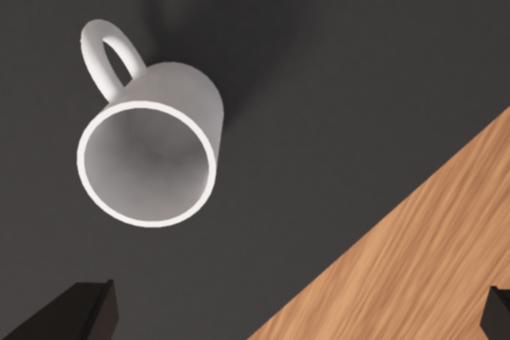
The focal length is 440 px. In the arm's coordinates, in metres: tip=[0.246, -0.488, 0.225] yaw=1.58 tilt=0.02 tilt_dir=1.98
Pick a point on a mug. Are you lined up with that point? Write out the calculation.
Mug: pixel (146, 143)
Where the gripper would land: (262, 76)
Offset right in the image: about -0.076 m
Offset up in the image: about -0.043 m
Image right, in the arm's axes = (cos(yaw), sin(yaw)) = (cos(1.58), sin(1.58)) = (-0.009, 1.000)
Image up, in the arm's axes = (-sin(yaw), cos(yaw)) = (-1.000, -0.009)
Move = offset right * image right + offset up * image up = -0.076 * (-0.009, 1.000) + (-0.043) * (-1.000, -0.009) = (0.044, -0.076) m
Goal = tip + move = (0.246, -0.488) + (0.044, -0.076) = (0.290, -0.564) m
Distance to move = sqrt(0.044^2 + (-0.076)^2) = 0.088 m
Lined up (within 0.02 m)? 0.088 >= 0.02, so no
